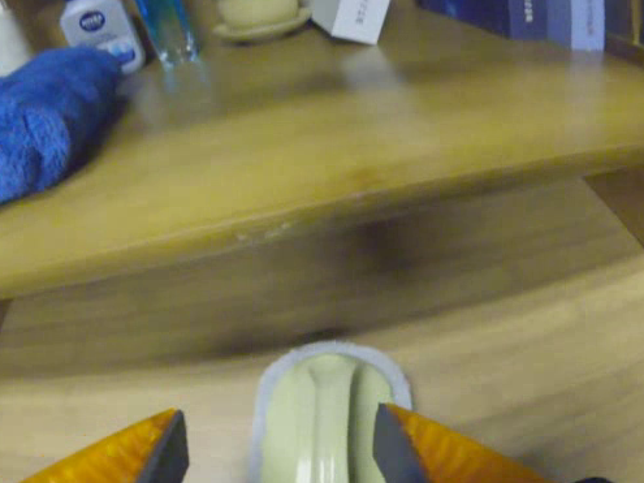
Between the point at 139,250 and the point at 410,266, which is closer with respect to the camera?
the point at 139,250

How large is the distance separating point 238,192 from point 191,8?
340 millimetres

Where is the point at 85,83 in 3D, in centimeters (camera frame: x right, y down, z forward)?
(-13.0, -10.4, 19.8)

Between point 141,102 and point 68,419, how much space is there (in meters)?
0.253

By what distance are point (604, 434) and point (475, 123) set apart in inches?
7.59

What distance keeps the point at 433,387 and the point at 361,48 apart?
26.0 cm

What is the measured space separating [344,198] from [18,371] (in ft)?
0.949

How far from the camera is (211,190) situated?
157mm

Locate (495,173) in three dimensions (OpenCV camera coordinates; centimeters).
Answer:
(6.3, -2.8, 14.5)

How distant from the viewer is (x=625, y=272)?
0.786 feet

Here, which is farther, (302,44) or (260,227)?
(302,44)

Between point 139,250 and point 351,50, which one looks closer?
point 139,250

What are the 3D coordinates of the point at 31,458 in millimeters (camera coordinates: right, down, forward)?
(-187, 164, 195)

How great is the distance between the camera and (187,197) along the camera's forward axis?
15.6cm

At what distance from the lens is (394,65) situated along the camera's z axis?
9.61 inches

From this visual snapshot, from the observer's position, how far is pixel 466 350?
22.3 centimetres

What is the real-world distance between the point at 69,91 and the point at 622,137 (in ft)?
0.892

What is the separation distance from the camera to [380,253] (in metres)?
0.288

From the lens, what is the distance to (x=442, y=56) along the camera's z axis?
251 mm

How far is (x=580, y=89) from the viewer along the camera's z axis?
196 mm

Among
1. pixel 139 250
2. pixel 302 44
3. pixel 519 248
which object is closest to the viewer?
pixel 139 250

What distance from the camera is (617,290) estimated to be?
0.757ft

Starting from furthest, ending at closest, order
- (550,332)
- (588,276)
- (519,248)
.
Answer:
(519,248)
(588,276)
(550,332)
